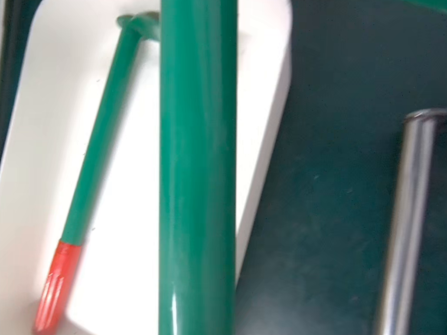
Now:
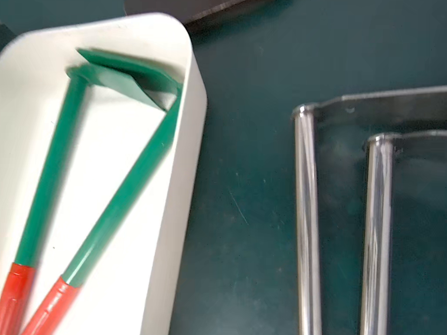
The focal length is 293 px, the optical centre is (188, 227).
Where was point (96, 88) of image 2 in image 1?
[150, 44]
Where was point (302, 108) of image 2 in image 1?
[426, 112]
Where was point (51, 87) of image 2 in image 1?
[99, 38]
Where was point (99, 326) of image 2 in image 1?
[146, 316]
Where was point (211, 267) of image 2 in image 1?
[273, 280]
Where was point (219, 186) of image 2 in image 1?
[293, 188]
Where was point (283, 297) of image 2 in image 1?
[354, 329]
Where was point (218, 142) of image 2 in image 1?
[297, 132]
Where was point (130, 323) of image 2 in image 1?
hidden
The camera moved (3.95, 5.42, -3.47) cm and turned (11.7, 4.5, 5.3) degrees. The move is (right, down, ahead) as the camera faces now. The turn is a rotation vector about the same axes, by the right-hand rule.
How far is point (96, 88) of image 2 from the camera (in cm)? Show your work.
Match in image 1: (150, 44)
Lens distortion: small, but non-square pixels can throw off triangulation
Depth ≈ 37.5 cm
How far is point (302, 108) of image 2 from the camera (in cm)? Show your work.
Match in image 1: (426, 112)
Lens distortion: small, but non-square pixels can throw off triangulation
Depth ≈ 26.0 cm
